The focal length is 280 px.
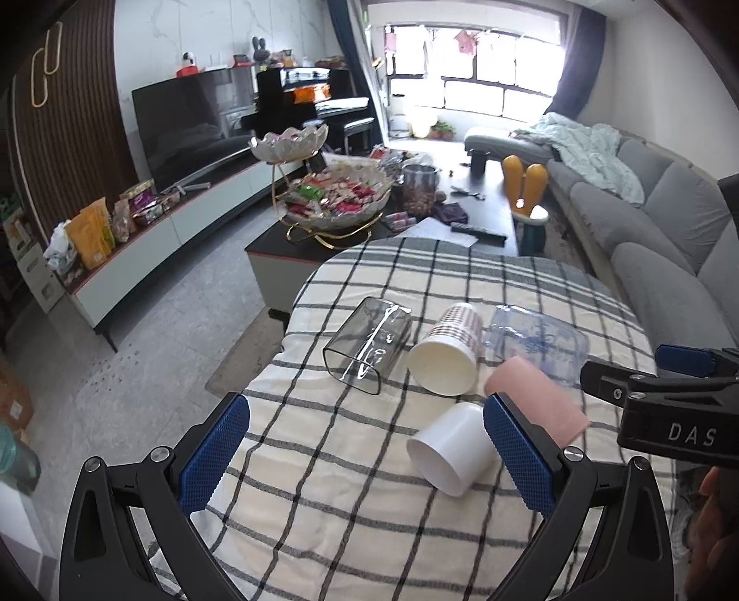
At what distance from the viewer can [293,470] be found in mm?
238

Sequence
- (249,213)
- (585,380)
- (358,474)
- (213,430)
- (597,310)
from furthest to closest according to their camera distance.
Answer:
(249,213) > (597,310) > (358,474) > (585,380) > (213,430)

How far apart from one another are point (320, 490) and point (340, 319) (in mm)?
220

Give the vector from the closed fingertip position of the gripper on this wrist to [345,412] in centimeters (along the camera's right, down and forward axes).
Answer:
(-2.2, 6.7, 15.3)

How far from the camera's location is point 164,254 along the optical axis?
3.857 feet

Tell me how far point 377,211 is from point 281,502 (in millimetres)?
611

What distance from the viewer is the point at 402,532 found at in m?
0.193

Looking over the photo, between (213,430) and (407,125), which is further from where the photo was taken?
(407,125)

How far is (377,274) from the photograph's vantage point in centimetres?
44.6

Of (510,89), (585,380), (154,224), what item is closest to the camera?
(585,380)

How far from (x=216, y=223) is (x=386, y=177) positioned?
4.084 ft

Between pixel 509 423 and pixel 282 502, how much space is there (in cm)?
22.8

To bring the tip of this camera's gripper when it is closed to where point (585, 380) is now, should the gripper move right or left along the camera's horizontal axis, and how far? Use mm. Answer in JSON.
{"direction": "right", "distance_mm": 120}

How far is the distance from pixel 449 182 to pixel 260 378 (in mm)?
1030

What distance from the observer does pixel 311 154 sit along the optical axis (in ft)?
1.912

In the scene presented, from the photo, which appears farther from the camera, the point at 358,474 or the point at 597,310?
the point at 597,310

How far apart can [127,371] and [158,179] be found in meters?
1.071

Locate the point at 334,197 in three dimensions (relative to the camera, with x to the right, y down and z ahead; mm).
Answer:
(-81, -293, 671)

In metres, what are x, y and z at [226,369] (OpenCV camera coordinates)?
(-0.506, 0.199, 0.921)

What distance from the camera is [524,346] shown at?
0.271m

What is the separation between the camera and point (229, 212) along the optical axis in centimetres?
155.0

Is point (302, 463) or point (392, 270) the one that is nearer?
point (302, 463)

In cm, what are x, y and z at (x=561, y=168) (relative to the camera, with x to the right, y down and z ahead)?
(137.0, -102.5, 145.6)

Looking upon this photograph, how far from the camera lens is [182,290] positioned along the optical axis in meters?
1.285

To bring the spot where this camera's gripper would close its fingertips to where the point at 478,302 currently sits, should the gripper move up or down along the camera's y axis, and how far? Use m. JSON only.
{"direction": "up", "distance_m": 0.052}

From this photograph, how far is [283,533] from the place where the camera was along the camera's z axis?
0.628 ft

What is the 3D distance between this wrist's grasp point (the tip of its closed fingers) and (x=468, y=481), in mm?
136
